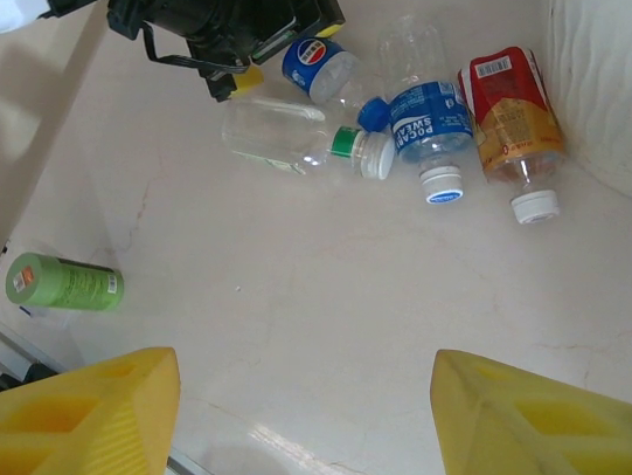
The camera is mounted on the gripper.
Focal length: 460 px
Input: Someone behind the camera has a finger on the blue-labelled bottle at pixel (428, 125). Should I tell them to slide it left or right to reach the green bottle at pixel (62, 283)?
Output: left
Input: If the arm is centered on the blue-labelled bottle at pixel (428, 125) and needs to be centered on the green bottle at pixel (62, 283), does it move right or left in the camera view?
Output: left
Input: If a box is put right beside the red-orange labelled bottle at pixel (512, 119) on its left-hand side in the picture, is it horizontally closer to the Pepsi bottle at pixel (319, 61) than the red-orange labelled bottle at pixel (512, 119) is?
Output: yes
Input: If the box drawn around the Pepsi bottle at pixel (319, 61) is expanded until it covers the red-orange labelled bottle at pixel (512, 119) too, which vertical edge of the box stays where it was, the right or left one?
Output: left
